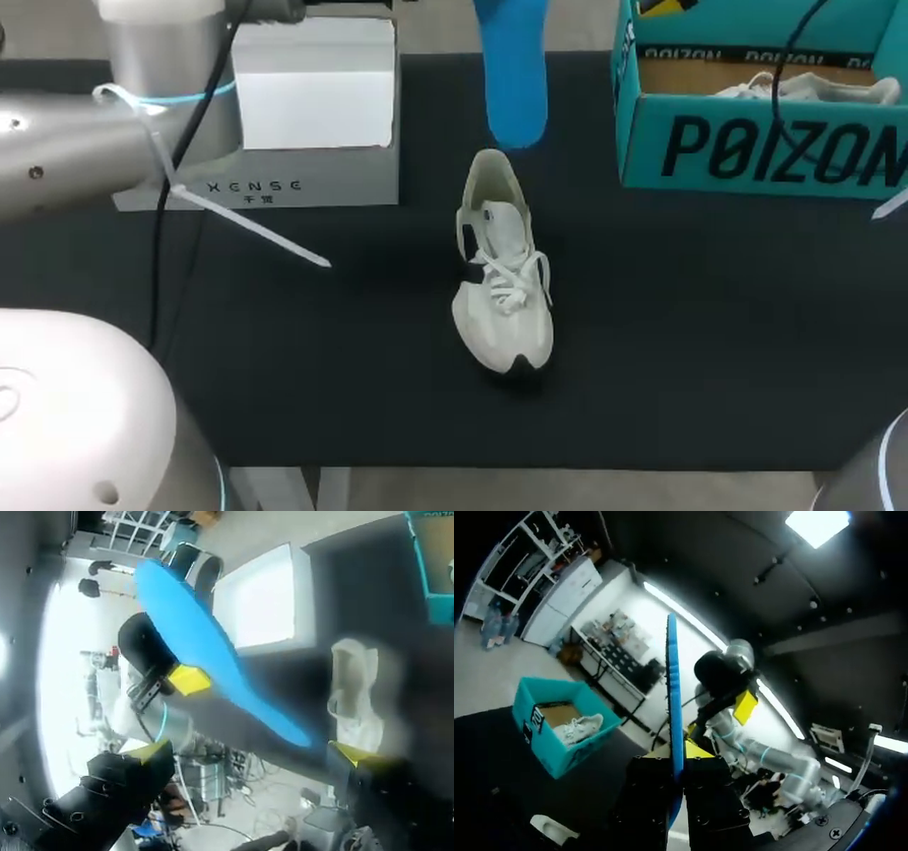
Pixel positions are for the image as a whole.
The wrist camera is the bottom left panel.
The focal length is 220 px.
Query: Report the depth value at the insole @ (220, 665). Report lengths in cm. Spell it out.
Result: sixteen centimetres
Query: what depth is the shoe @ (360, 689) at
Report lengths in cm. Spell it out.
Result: thirty-seven centimetres
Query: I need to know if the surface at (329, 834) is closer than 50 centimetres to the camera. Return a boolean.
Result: false
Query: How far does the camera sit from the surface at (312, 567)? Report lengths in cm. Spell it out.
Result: fifty-three centimetres
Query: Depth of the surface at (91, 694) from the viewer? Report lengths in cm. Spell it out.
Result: one hundred thirty-two centimetres
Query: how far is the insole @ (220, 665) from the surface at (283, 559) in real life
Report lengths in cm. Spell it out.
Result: fifty-two centimetres
